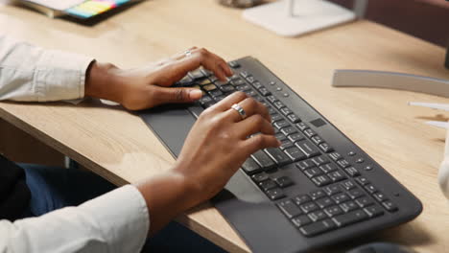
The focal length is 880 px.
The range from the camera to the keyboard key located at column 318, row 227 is 831 mm.
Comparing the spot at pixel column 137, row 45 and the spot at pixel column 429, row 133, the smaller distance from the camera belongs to the spot at pixel column 429, row 133.
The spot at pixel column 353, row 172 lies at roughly 891 mm from the camera.
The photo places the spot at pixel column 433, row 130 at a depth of 1000 mm.
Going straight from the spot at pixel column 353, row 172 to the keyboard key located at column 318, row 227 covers 88 mm.
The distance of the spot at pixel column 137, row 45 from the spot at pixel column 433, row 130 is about 399 mm.
